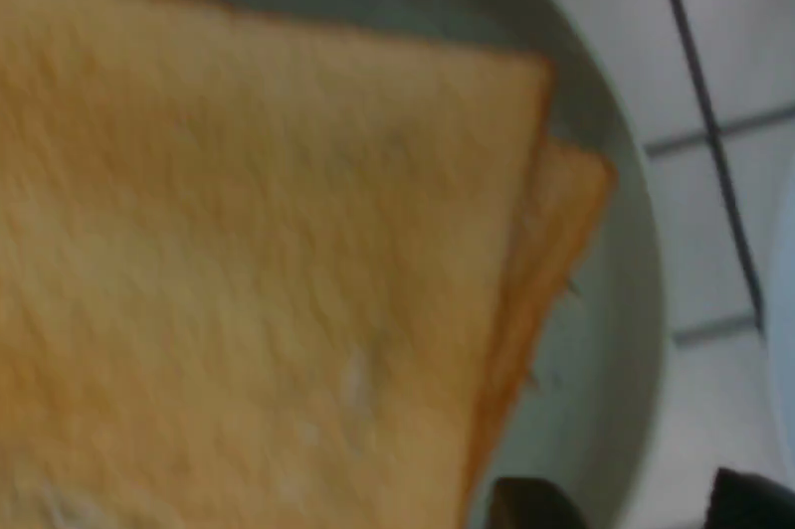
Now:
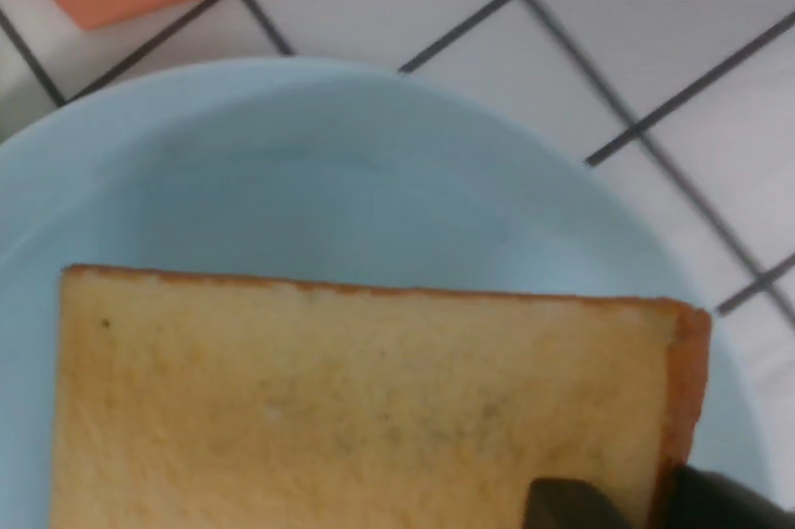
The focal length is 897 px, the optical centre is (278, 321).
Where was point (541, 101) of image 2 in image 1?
out of view
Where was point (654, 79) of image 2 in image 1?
out of view
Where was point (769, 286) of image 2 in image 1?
out of view
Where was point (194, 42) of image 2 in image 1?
out of view
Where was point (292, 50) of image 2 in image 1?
out of view
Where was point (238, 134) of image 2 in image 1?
out of view
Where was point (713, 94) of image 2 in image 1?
out of view
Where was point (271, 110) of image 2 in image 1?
out of view
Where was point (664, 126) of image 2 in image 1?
out of view
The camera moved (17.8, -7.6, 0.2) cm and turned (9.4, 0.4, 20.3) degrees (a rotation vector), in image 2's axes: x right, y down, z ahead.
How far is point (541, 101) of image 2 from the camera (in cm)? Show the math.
Same point in image 1: out of view, so can't triangulate
Depth by eye ~ 20.3 cm
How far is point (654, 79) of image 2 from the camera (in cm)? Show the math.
Same point in image 1: out of view, so can't triangulate
Depth by eye ~ 20.1 cm
